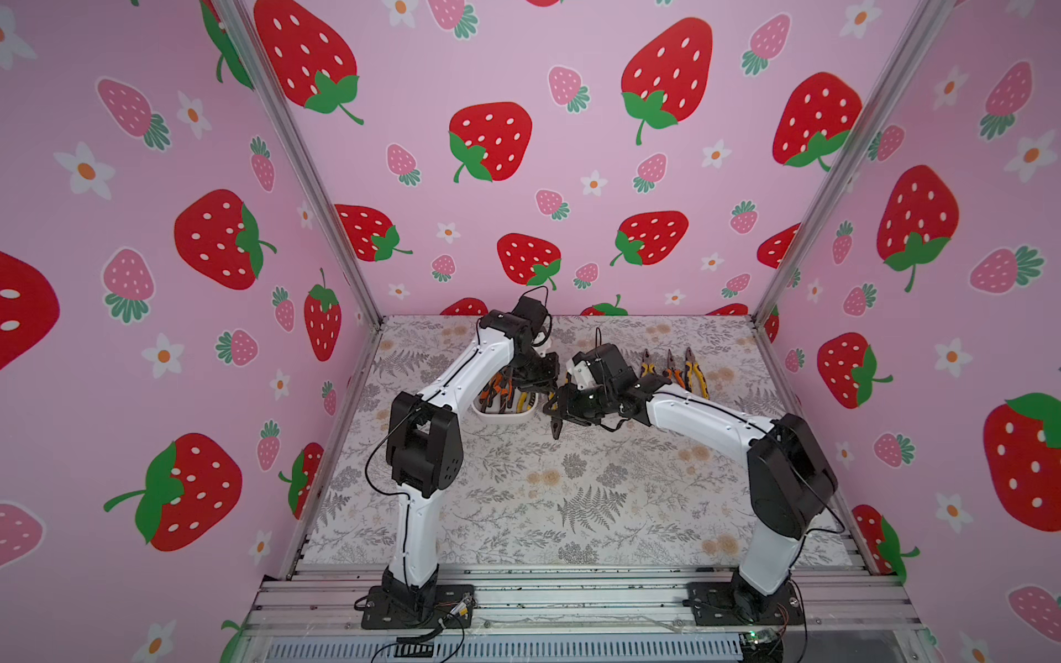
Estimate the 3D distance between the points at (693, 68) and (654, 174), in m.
0.211
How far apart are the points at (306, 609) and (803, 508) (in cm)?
86.2
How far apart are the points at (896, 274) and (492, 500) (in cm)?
92.6
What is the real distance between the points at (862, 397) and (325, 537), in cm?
117.6
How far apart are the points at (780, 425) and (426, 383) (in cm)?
84.5
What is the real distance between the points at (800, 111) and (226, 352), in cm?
119.1
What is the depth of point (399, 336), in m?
1.196
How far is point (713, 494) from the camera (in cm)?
89.4
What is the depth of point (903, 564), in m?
0.777
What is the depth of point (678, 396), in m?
0.618
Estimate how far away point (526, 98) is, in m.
0.822
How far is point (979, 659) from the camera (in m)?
0.637
